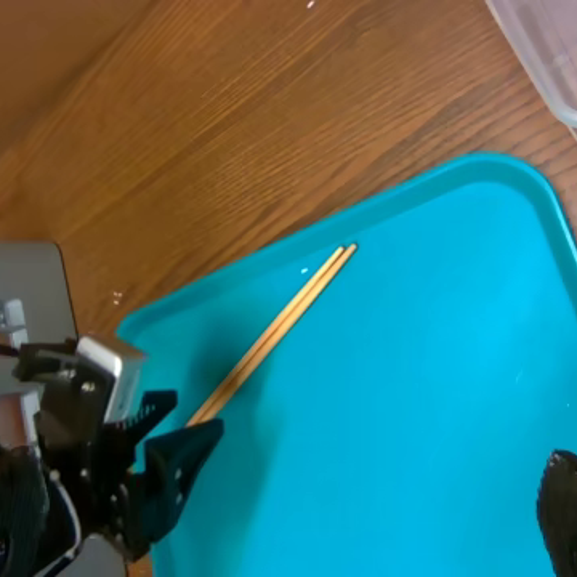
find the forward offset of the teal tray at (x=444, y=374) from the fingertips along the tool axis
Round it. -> 21 centimeters
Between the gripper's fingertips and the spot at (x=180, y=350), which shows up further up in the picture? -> the spot at (x=180, y=350)
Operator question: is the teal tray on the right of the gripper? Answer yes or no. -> yes
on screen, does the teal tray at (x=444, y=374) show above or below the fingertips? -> above
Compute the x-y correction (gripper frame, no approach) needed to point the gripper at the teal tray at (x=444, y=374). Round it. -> 10 centimeters right, then 12 centimeters down
